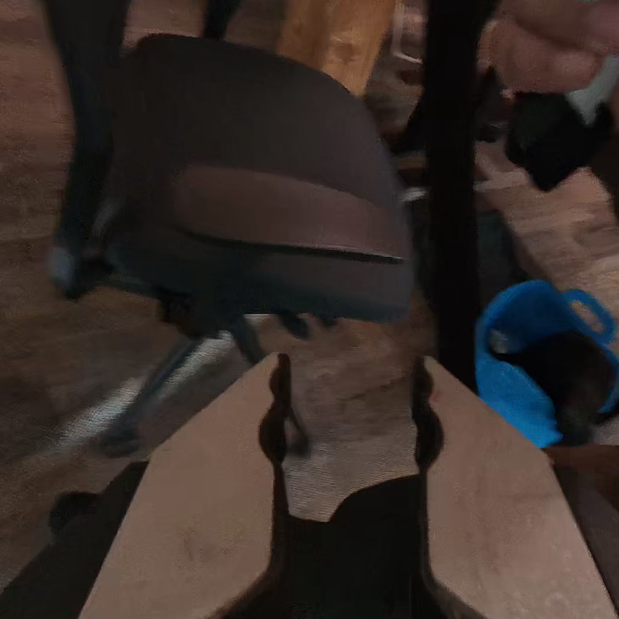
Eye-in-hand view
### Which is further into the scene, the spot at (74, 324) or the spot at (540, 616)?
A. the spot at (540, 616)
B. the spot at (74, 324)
B.

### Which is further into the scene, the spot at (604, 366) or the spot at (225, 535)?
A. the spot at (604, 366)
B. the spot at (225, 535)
A.

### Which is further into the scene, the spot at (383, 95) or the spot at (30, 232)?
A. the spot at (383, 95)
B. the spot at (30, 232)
A.

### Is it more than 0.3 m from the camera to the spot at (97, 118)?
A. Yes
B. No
A.

